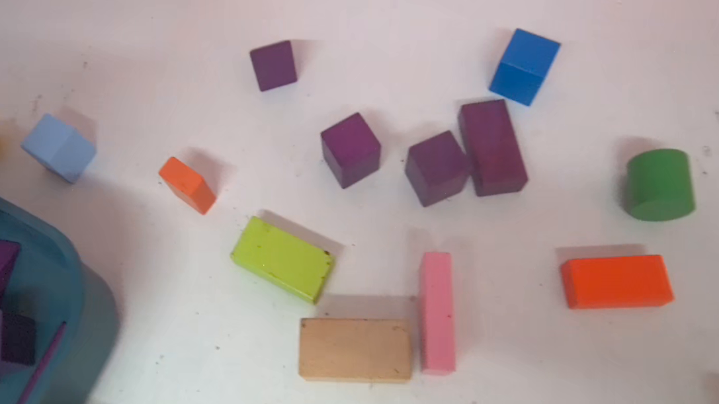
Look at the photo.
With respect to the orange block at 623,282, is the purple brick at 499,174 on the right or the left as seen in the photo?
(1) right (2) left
2
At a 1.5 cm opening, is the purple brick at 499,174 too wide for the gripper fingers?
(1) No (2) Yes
2
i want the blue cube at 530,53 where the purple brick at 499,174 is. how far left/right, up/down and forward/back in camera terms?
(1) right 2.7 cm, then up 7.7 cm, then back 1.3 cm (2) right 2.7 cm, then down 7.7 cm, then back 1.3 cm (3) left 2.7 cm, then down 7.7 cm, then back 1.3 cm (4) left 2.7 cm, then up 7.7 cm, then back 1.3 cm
3
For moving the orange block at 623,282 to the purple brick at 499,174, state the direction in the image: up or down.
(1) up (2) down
1
